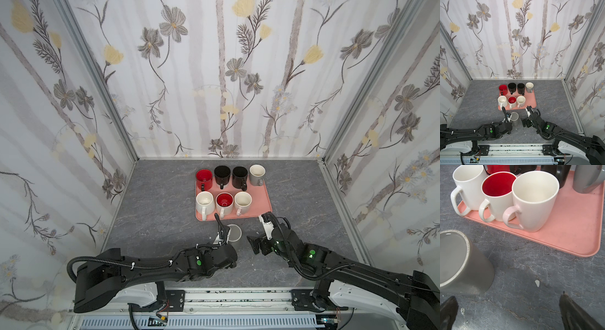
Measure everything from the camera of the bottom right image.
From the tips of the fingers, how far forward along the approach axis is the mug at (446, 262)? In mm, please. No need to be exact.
About 53 millimetres
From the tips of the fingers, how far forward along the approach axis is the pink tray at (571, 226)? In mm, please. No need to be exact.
About 178 millimetres
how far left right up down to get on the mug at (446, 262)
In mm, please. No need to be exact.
82 millimetres left / 2 millimetres up
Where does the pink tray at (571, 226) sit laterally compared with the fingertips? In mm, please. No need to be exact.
157 millimetres right
